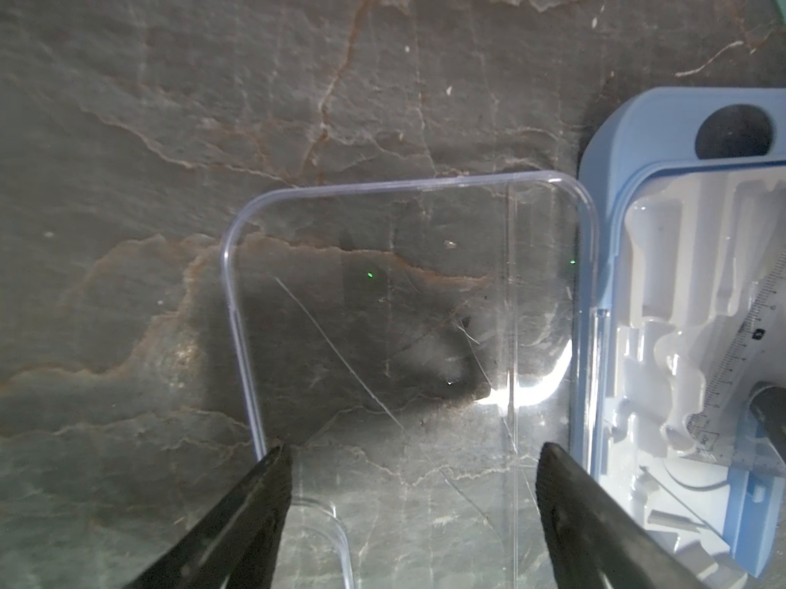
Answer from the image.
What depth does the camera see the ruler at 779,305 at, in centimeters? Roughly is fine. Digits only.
11

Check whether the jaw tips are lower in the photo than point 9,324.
Yes.

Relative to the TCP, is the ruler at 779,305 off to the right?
Yes.

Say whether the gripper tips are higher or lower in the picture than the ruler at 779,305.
Lower.

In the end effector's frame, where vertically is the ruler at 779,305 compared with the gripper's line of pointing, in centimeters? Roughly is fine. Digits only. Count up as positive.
+3

